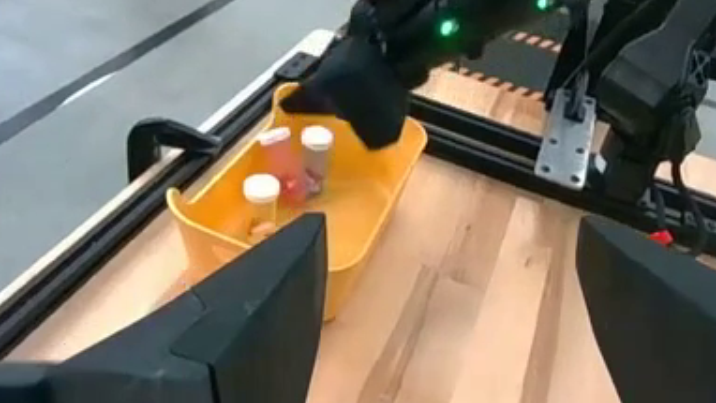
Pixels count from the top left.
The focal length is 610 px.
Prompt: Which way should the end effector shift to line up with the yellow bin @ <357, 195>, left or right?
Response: Hmm, left.

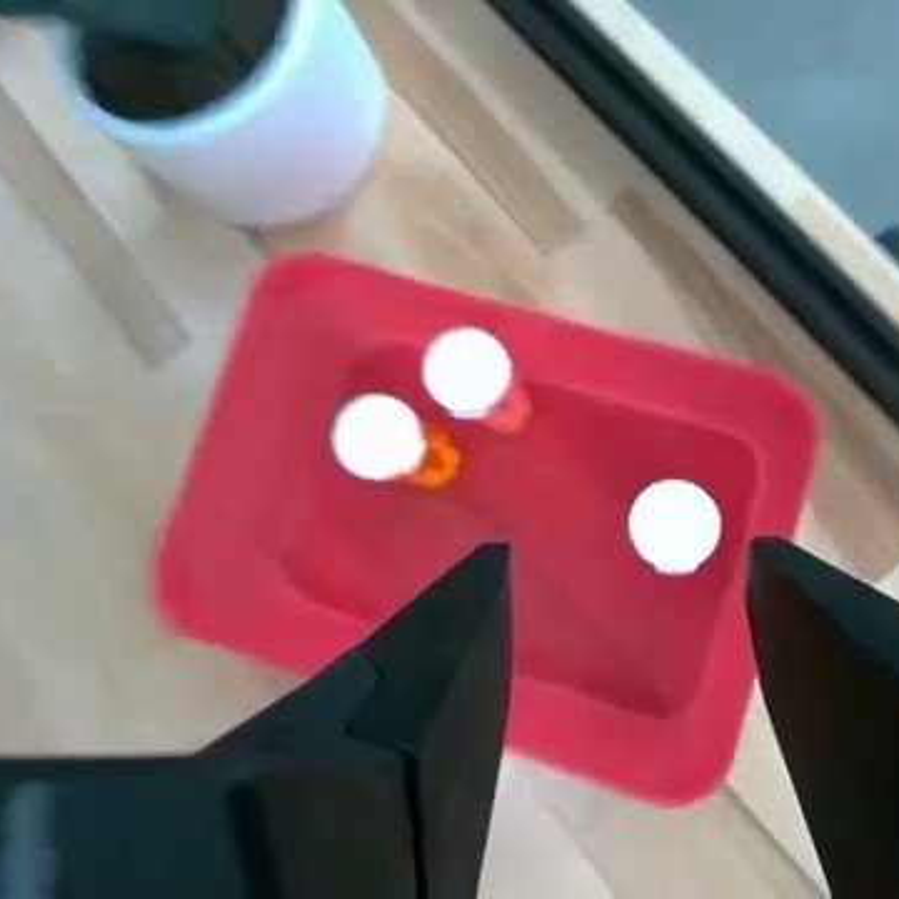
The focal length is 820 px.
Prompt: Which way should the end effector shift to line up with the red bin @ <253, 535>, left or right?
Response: Hmm, left.

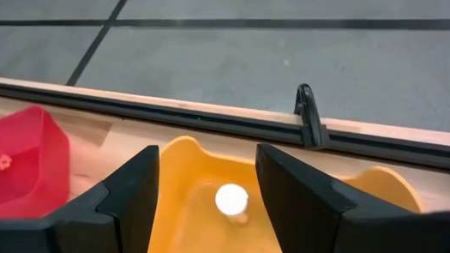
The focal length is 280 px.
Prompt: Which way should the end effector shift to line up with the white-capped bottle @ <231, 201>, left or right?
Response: Hmm, right.

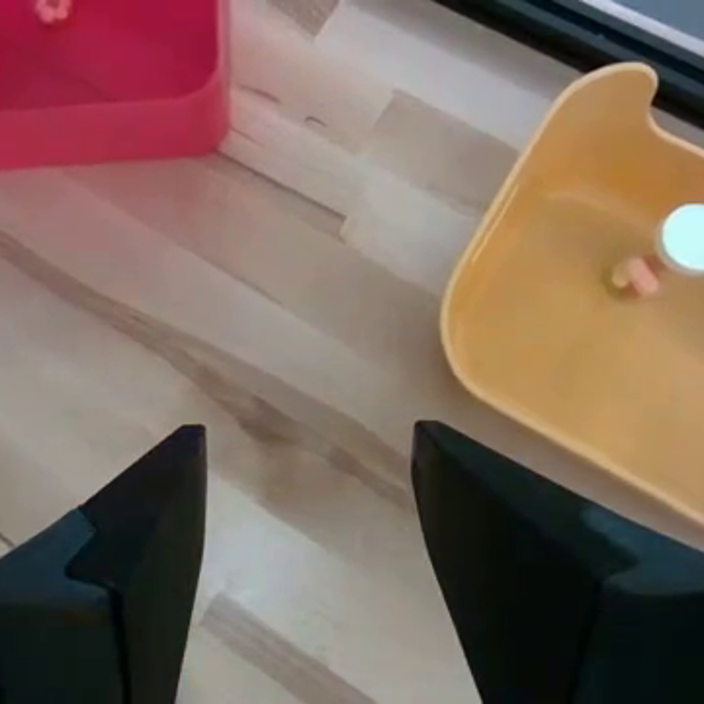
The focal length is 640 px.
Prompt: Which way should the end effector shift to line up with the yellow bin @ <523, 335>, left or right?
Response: Hmm, right.

